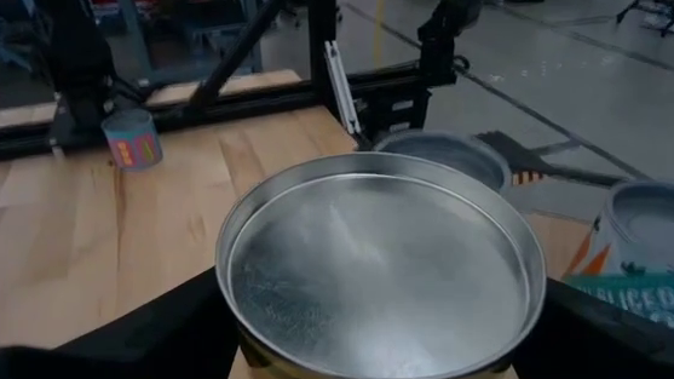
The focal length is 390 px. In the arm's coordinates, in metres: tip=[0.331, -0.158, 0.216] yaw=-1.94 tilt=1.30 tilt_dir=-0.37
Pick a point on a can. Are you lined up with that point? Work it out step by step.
Can: pixel (381, 262)
Spot straight below the gripper: (376, 280)
Offset right in the image ≈ 0.000 m
Offset up in the image ≈ -0.005 m, ignoring height (the point only appears above the landing spot because of the viewpoint)
Image right, in the arm's axes = (cos(yaw), sin(yaw)) = (cos(-1.94), sin(-1.94)) = (-0.361, -0.933)
Image up, in the arm's axes = (-sin(yaw), cos(yaw)) = (0.933, -0.361)
Move = offset right × image right + offset up × image up = 0.000 × (-0.361, -0.933) + (-0.005) × (0.933, -0.361) = (-0.005, 0.002) m
Goal = tip + move = (0.331, -0.158) + (-0.005, 0.002) = (0.326, -0.156) m
Length of the move = √((-0.005)² + 0.002²) = 0.005 m
Lined up (within 0.02 m)? 0.005 < 0.02, so yes
